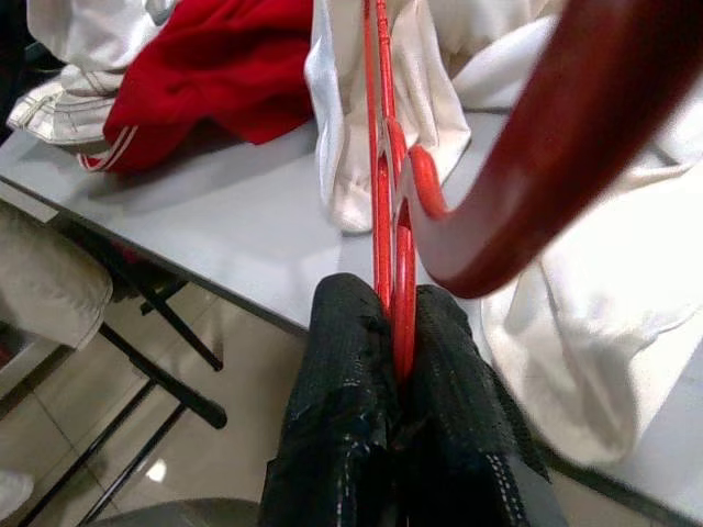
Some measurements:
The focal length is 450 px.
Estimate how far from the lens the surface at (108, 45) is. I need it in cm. It's 38.5 cm away.
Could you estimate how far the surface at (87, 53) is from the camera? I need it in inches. Depth: 15.0 in.
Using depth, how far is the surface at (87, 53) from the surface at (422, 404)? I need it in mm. It comes to 445 mm.
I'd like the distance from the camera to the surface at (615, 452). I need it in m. 0.119 m or so.
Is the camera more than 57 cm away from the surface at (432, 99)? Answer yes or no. no
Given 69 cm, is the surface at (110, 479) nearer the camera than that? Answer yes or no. no
